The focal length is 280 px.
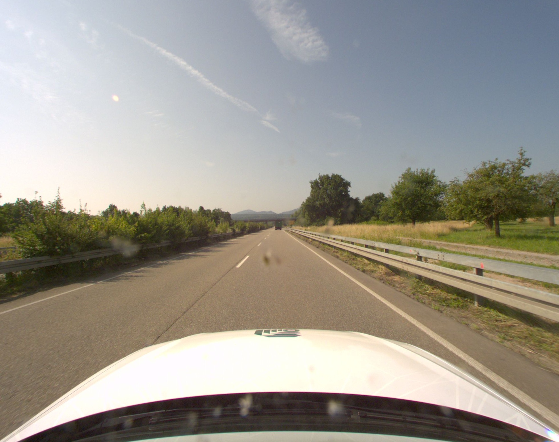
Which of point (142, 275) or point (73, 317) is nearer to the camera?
point (73, 317)

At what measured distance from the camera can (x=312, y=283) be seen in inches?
291

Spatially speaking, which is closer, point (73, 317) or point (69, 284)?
point (73, 317)

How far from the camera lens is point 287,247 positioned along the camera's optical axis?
20288 mm

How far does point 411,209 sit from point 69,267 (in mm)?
30808

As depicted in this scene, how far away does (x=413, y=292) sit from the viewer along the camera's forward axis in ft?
20.7

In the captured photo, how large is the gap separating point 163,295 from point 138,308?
1.04 meters

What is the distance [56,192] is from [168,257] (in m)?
6.28

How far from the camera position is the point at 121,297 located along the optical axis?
624cm

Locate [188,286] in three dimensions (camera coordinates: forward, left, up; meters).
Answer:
(7.19, 2.41, -1.72)

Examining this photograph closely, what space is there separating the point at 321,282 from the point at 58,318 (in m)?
5.74

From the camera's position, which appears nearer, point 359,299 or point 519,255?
point 359,299

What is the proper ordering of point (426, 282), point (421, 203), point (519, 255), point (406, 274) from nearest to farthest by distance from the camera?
point (426, 282)
point (406, 274)
point (519, 255)
point (421, 203)

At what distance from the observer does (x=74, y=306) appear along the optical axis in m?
5.44

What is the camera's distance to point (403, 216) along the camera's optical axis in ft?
102

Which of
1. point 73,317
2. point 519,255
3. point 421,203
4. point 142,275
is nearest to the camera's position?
point 73,317

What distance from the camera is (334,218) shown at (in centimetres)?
8026

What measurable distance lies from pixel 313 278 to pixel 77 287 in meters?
6.47

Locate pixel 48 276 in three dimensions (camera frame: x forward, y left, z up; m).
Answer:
(8.38, 7.19, -1.72)

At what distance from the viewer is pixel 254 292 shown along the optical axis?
6.43 m

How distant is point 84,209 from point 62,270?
2.45m

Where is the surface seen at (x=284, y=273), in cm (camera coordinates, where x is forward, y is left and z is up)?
(906, -17, -171)

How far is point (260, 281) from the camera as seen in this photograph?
7.71 m
